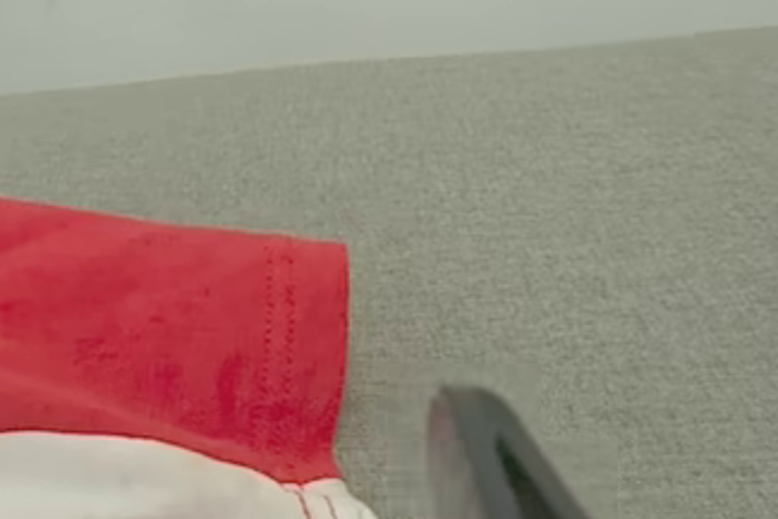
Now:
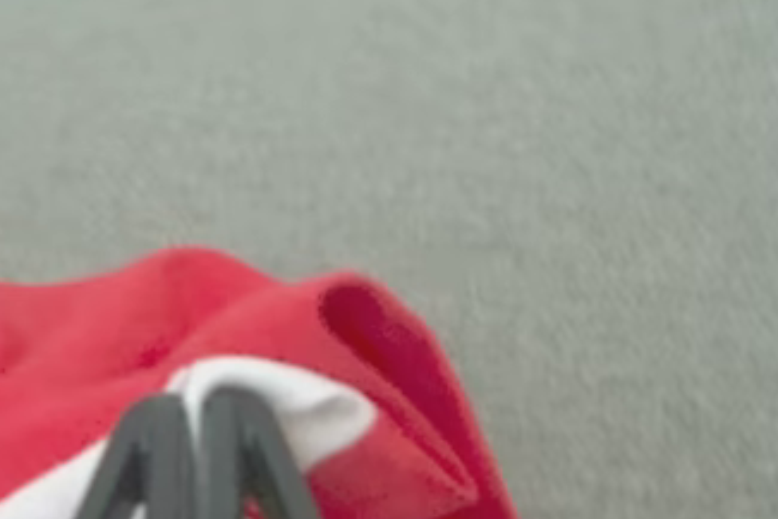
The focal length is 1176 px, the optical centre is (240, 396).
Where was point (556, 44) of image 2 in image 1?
[187, 118]
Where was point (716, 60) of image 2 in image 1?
[290, 123]
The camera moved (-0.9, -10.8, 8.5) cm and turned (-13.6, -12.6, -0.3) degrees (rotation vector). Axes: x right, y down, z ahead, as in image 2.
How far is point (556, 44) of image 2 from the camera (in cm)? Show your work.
Same point in image 1: (187, 118)
Lens distortion: small
Corrected for the turn = (187, 118) rotated by (13.6, 12.6, 0.3) degrees = (459, -208)
Shift in y = -208 - 44 = -252 px
Pixels from centre = -208 - 396 = -604 px
Depth = (focal length · move down - pixels from centre · move ahead) / shift = (1176 · (-10.8) - (-604) · 8.5) / (-252) = (-12700.8 - (-5134)) / (-252) = -7566.8 / (-252) = 30.0 cm
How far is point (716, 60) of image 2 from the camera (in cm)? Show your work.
Same point in image 1: (290, 123)
Lens distortion: small
Corrected for the turn = (290, 123) rotated by (13.6, 12.6, 0.3) degrees = (577, -212)
Shift in y = -212 - 60 = -272 px
Pixels from centre = -212 - 396 = -608 px
Depth = (focal length · move down - pixels from centre · move ahead) / shift = (1176 · (-10.8) - (-608) · 8.5) / (-272) = (-12700.8 - (-5168)) / (-272) = -7532.8 / (-272) = 27.7 cm
